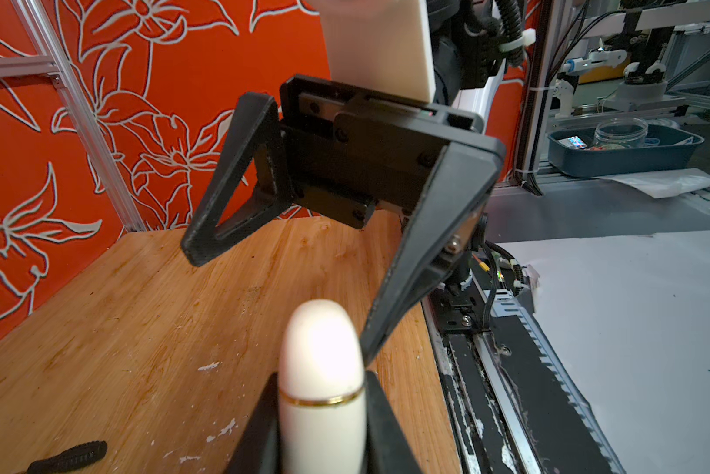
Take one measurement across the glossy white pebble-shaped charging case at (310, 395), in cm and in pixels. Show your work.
Actual size ≈ 2.0 cm
Opposite edges: (279, 396), (365, 394)
Apparent size = √((365 − 279)² + (396 − 394)²) = 86 px
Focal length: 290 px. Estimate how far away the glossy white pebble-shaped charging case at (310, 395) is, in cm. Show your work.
Distance = focal length × actual size / apparent size = 290 × 2.0 / 86 = 6.7 cm
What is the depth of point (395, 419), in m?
0.076
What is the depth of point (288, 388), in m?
0.067
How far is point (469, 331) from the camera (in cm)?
37.3
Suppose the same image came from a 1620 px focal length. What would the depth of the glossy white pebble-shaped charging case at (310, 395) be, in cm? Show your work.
Distance = focal length × actual size / apparent size = 1620 × 2.0 / 86 = 37.7 cm
